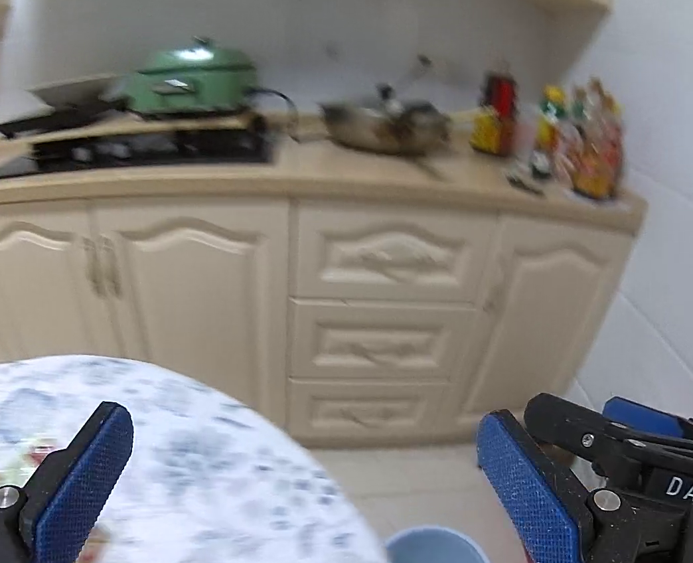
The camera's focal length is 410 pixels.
> How far into the scene is the round table at (202,558), counting from the camera? Report lengths in m. A rough figure will do.
0.22 metres
> How far into the scene is the green pot at (196,83), counting from the camera? Report lengths in m. A rough figure will do.
0.75 metres
> How far into the scene is pixel (348,28), counting from the camera? Report lengths in m. A rough figure will do.
1.13 metres
